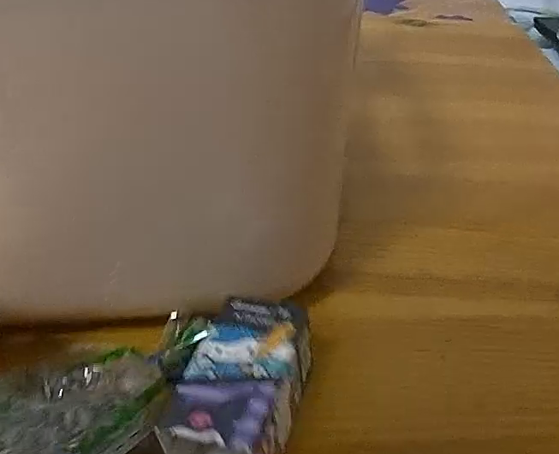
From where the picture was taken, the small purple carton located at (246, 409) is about 14.5 centimeters away.
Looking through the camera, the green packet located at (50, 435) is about 13.5 centimeters away.
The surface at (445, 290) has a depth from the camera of 20.9 centimeters.
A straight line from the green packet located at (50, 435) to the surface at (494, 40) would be 39.4 centimeters long.
